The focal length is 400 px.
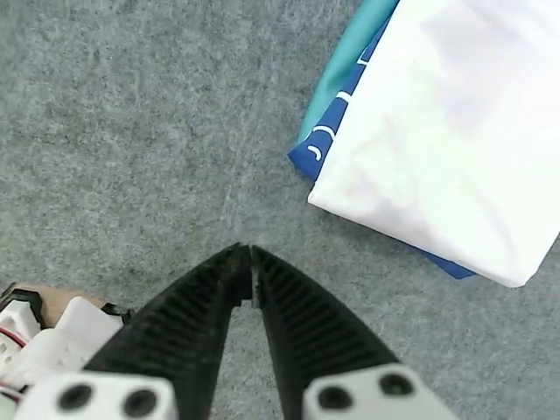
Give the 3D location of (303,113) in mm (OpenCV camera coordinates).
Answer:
(19, -61, 264)

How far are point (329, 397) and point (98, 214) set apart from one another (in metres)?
0.211

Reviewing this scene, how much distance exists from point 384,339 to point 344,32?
0.233m

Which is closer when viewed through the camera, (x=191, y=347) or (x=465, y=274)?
(x=191, y=347)

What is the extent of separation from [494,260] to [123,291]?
9.18 inches

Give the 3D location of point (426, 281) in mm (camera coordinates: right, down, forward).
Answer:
(121, 61, 319)

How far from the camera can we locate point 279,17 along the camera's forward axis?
9.73 inches

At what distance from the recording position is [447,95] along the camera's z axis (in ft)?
0.777

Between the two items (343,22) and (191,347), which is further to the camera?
(343,22)

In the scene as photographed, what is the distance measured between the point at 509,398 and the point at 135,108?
1.336ft

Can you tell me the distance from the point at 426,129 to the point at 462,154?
1.07 inches

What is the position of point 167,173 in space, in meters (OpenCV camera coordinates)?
(-0.068, -0.020, 0.252)

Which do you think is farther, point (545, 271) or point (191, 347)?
point (545, 271)

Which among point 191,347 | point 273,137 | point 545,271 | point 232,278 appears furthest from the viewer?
point 545,271

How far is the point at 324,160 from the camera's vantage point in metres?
0.243

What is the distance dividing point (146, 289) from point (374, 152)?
16.9 cm

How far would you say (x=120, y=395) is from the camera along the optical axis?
7.2 centimetres

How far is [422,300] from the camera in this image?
32.2 cm

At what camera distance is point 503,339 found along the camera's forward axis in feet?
1.159

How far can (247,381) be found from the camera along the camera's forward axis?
298 millimetres

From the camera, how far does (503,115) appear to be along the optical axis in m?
0.239

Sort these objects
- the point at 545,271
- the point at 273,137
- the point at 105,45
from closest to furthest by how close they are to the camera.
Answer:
the point at 105,45 < the point at 273,137 < the point at 545,271

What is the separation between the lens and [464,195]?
0.243m
